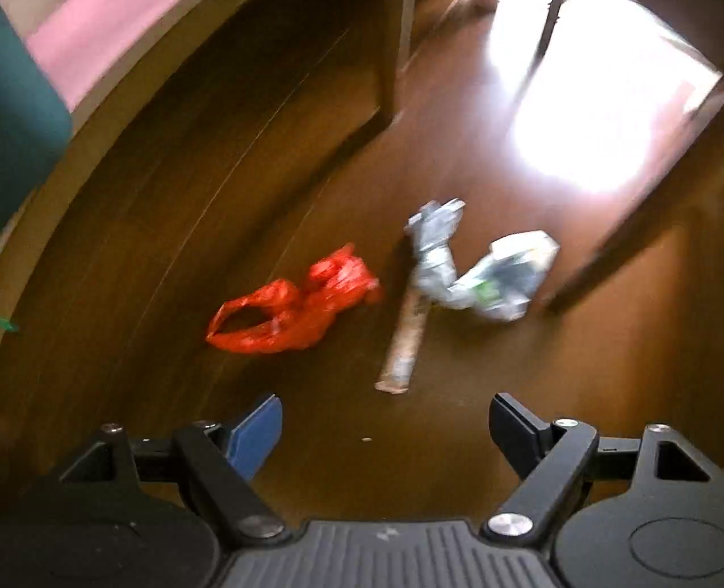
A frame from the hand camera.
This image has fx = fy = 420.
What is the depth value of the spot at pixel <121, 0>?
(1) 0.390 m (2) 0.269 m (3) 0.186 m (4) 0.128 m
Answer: (1)
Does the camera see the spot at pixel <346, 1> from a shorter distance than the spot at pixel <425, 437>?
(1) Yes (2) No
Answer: (2)
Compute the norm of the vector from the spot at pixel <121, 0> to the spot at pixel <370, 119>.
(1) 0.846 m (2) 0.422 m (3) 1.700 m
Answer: (2)
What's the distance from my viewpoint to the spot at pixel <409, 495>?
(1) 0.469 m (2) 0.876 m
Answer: (1)
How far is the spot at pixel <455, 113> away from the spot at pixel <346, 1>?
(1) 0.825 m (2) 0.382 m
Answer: (2)
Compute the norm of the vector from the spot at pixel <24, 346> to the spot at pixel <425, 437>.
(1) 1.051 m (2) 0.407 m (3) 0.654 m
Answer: (3)
